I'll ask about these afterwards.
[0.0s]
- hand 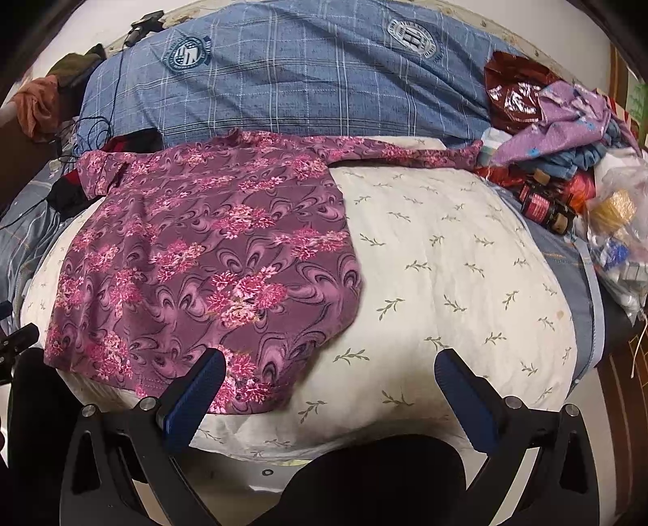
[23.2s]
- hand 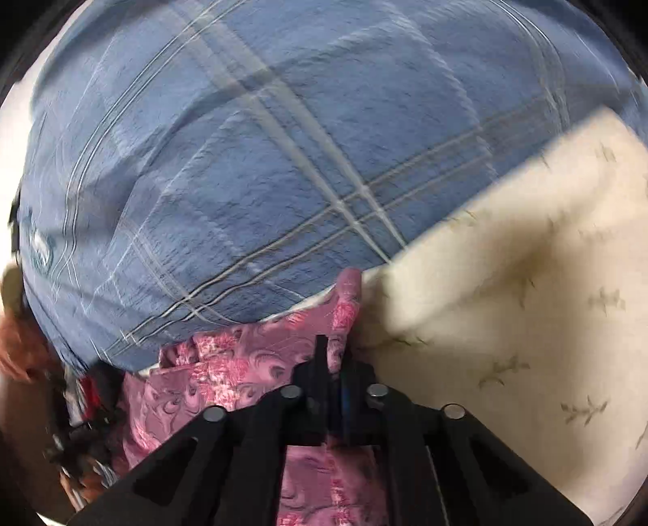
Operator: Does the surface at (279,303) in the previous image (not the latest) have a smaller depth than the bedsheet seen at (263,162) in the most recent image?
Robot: No.
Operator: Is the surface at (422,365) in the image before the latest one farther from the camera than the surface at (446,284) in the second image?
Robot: Yes.
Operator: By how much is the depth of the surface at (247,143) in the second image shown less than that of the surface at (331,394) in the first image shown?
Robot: 6.2 cm.
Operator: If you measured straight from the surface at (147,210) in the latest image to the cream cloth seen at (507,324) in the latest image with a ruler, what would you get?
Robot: 20.6 cm.
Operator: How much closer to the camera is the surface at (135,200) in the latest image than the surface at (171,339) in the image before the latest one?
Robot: 4.7 cm.
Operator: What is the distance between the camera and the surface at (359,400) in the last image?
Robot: 7.6 cm.
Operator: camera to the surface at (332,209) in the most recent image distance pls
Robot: 12.6 cm.
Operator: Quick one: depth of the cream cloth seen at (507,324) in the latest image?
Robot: 8.0 cm.
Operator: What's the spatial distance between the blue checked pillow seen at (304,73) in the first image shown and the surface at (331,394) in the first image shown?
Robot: 57.6 cm.
